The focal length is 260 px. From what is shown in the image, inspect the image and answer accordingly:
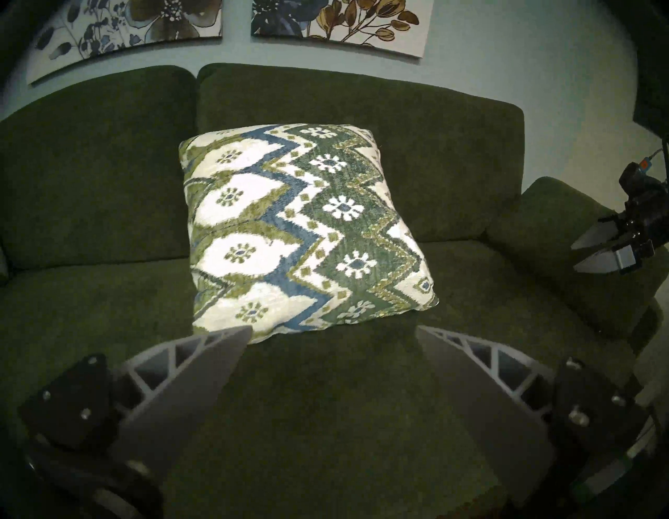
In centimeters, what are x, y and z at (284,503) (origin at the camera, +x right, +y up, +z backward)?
(-5.5, -27.2, -23.9)

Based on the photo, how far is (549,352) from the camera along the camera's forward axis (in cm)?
42.9

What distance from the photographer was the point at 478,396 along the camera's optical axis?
0.072 meters

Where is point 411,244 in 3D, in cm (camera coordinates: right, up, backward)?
(12.3, 2.5, -39.7)

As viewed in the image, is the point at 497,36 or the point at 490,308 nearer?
the point at 490,308

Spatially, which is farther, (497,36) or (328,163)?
(497,36)

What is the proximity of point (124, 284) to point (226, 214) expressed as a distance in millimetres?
336

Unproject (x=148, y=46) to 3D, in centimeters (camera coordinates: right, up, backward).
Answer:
(-59.7, 69.1, -62.1)

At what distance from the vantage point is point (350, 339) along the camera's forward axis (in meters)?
0.424

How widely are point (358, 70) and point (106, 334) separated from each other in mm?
1051

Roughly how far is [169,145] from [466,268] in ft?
2.513

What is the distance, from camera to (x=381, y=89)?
1.978ft

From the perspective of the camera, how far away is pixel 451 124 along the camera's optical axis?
65.5cm

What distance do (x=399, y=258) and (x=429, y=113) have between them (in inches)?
19.28

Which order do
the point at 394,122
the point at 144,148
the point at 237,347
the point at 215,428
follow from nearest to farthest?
the point at 237,347
the point at 215,428
the point at 144,148
the point at 394,122

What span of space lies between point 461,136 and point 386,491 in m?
0.799

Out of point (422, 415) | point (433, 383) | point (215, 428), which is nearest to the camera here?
point (215, 428)

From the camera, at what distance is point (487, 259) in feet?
2.258

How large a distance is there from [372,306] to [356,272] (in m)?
0.077

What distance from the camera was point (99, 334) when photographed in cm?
36.7

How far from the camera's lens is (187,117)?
51.5cm

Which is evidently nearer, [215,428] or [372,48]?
[215,428]

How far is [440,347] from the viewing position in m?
0.093
